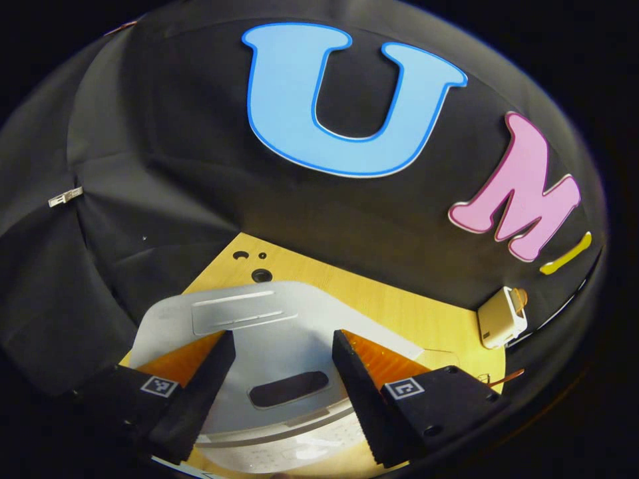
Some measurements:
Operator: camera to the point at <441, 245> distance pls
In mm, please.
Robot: It's roughly 445 millimeters from the lens.
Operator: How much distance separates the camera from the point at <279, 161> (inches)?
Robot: Its depth is about 14.5 inches.
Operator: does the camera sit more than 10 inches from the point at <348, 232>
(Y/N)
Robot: Y
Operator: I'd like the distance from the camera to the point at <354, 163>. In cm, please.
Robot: Maybe 33.9 centimeters.
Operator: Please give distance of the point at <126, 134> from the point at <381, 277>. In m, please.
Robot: It's about 0.833 meters.
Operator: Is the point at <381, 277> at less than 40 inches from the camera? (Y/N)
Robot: Y
